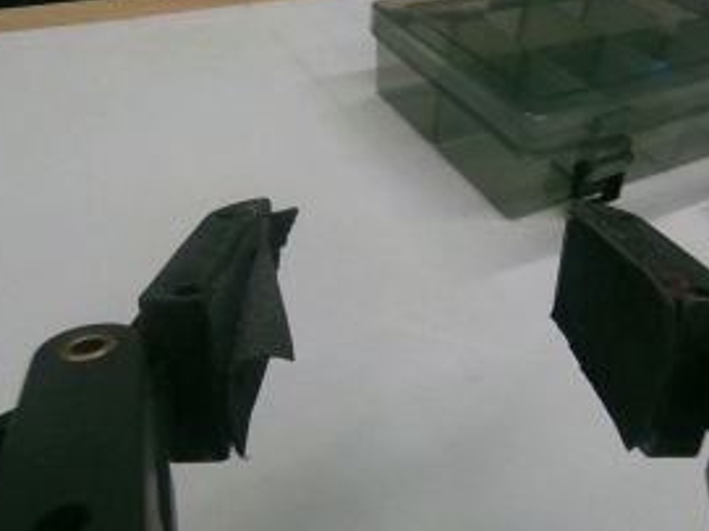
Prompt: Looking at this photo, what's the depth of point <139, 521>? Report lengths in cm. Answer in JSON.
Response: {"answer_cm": 5.2}

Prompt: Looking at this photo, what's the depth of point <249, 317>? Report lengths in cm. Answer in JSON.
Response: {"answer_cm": 9.8}

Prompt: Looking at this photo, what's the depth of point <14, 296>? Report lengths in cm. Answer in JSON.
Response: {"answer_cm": 20.3}

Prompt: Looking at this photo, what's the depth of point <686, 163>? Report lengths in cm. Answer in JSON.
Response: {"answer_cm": 27.0}

